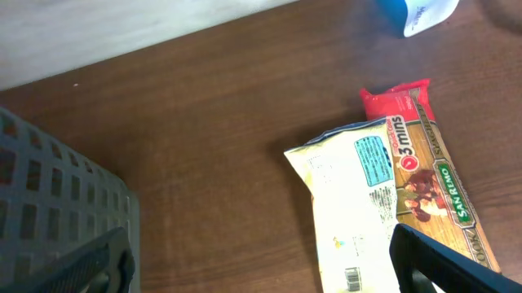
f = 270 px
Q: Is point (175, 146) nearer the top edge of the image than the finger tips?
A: yes
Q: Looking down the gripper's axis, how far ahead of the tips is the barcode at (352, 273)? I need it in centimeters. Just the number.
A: 13.8
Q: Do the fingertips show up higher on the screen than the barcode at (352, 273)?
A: yes
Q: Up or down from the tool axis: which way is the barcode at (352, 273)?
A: down
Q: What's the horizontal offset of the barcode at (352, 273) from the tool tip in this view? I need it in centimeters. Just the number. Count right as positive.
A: 10.6
